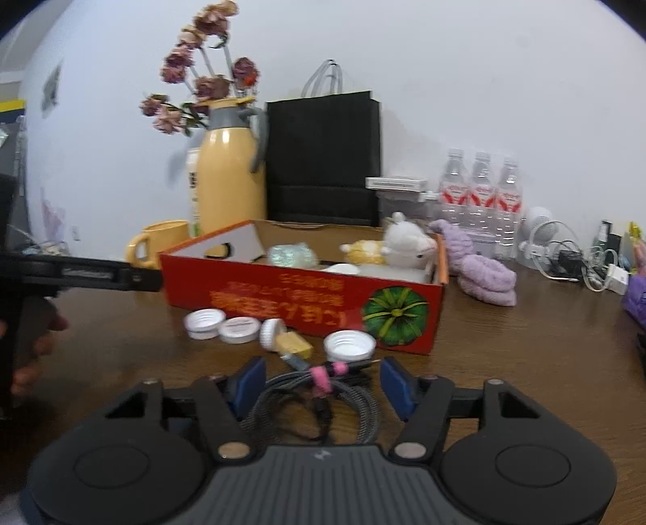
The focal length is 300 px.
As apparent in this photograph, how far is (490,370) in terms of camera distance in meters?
0.238

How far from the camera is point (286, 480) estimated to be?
0.047 m

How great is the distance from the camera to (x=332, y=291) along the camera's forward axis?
0.878 ft

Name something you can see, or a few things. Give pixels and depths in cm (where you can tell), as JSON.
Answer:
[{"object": "coiled cable", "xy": [315, 398]}, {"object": "box", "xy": [307, 299], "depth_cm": 28.0}]

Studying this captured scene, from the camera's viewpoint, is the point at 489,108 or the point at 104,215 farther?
the point at 104,215

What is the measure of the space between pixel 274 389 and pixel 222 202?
0.419 metres

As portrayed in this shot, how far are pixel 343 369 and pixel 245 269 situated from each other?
0.141m

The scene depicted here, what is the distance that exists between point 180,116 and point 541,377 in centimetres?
79.7

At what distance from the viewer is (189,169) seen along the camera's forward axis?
61.4 centimetres

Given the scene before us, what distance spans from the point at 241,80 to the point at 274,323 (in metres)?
0.533

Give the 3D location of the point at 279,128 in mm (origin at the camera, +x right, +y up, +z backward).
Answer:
(-99, 364, -593)

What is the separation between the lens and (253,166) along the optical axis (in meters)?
0.499

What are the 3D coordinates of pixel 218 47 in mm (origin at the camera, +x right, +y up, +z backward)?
(-203, 468, -406)

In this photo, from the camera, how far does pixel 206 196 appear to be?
52.0cm

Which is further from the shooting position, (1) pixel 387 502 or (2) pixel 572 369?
(2) pixel 572 369

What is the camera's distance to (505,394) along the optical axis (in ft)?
0.253

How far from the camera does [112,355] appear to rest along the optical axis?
24.8 centimetres

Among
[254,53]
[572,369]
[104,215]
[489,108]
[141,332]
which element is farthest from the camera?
[104,215]
